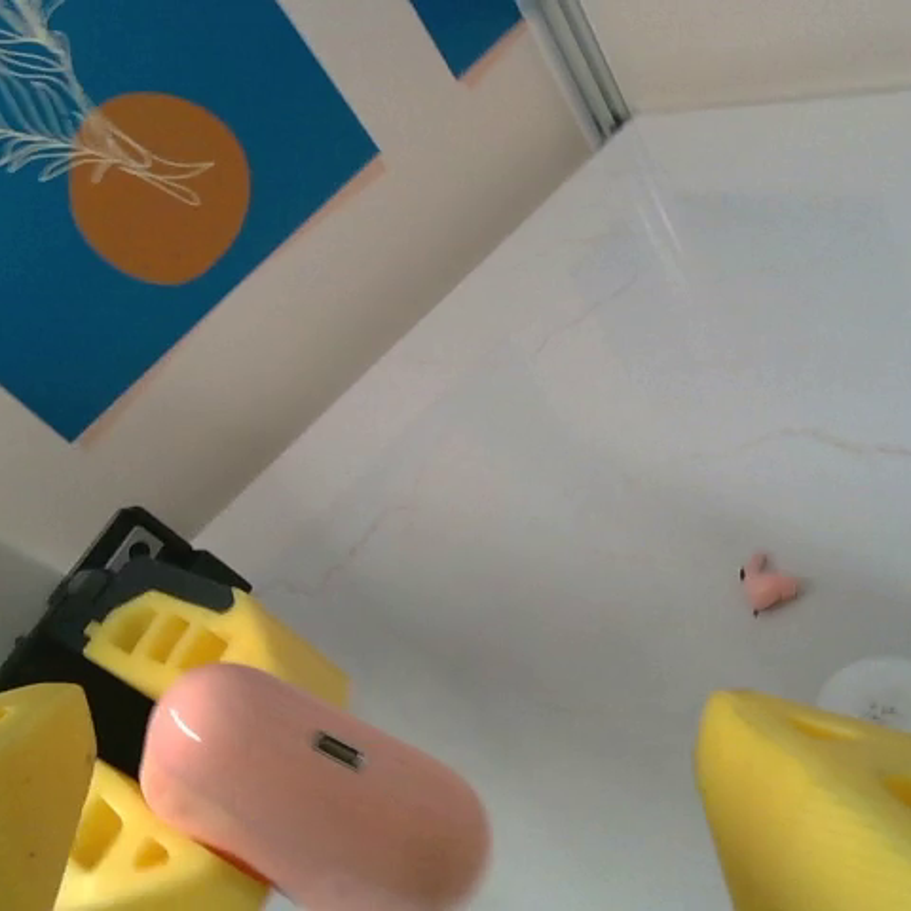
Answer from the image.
Which way across the photo must the white disc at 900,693 be dragged so that it reaches the salmon-pink charging case at 270,777? Answer right or left.

left

To get the salmon-pink charging case at 270,777 over to the white disc, would it have to move closer to the camera or farther from the camera?

farther

Considering only up and down in the image, which one takes the gripper toward the salmon-pink charging case at 270,777?

down

